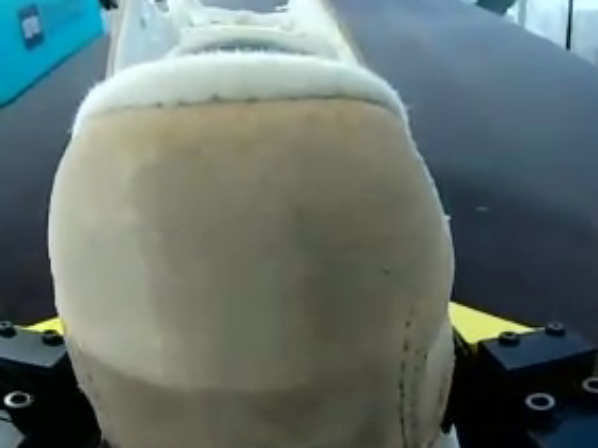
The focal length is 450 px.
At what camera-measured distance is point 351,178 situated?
0.06 m

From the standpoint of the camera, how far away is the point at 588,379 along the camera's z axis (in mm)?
70

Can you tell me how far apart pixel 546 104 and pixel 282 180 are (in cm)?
32.9

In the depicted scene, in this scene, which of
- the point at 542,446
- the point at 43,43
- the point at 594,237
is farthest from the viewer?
the point at 43,43

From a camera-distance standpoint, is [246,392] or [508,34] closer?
[246,392]

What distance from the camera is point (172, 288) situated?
0.06 metres

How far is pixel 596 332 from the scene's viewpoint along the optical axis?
0.468 feet

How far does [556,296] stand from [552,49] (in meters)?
0.38

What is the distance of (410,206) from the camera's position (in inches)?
2.49

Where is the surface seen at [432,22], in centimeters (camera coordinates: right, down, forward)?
(18.1, -26.2, 53.3)

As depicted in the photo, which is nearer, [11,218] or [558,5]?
[11,218]

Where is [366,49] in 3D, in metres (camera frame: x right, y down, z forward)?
(0.074, -0.183, 0.446)

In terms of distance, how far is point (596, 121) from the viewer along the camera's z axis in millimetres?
275

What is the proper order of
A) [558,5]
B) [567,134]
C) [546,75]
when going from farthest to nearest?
[558,5] > [546,75] > [567,134]

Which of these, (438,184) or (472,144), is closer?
(438,184)

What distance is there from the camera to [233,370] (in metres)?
0.06

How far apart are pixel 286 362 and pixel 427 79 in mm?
355

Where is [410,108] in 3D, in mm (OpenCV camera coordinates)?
(84, -84, 318)

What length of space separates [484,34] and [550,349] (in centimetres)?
50.2

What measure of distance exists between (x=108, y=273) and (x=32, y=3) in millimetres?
580

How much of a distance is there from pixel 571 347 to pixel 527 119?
259 mm

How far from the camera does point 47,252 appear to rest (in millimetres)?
212

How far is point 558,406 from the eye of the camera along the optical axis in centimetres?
6.5
